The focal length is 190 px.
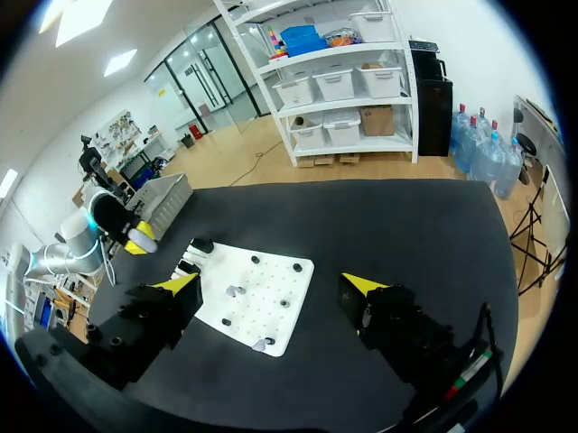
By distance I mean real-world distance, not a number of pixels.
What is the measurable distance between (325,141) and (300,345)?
164.3cm

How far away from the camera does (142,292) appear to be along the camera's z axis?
63 millimetres

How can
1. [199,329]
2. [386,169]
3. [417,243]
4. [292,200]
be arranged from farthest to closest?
[386,169], [292,200], [199,329], [417,243]

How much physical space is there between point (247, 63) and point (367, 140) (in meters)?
2.683

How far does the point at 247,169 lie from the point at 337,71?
4.878 ft

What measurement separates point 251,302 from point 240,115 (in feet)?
12.839

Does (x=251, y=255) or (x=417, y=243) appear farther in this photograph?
(x=251, y=255)

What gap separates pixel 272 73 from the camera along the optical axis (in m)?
2.288

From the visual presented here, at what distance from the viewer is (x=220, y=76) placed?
2830 mm

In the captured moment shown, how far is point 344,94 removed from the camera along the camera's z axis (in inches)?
45.11

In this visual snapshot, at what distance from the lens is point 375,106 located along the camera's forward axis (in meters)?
1.239

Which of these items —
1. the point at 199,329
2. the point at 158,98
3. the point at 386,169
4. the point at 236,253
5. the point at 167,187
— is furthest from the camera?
the point at 158,98

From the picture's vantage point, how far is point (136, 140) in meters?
3.362

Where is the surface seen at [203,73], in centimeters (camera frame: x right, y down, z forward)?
(-152.6, -283.9, 298.3)

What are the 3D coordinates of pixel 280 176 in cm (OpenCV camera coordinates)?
(2.9, -33.3, 184.8)

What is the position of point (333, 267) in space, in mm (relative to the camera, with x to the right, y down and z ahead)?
(85, 87, 272)

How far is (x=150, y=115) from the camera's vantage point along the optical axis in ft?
11.713

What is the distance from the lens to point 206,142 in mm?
3681

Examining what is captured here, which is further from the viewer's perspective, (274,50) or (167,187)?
(274,50)

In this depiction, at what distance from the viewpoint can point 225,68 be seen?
8.856 feet

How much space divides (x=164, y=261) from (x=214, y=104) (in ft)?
13.545

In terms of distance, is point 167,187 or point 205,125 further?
point 205,125

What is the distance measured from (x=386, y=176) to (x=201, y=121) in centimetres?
416.4
